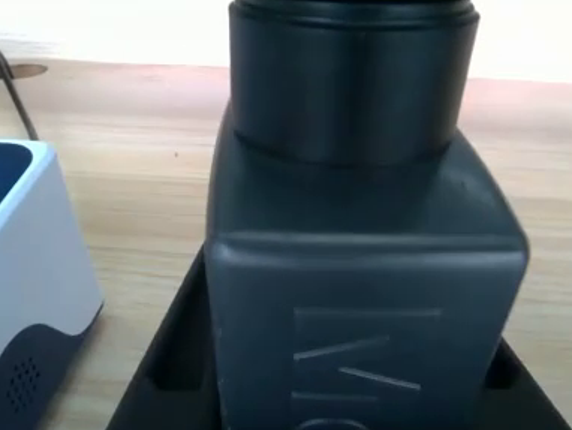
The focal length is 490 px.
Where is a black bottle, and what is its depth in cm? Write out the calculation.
Location: (366, 244)
Edges: (208, 227), (520, 227)
Apparent size = 520 − 208 = 312 px
Real size ≈ 3.7 cm
Distance from the camera = focal length × real size / apparent size = 490 × 3.7 / 312 = 5.8 cm
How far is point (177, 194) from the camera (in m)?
0.27
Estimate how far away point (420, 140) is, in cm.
6.4
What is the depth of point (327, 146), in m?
0.06
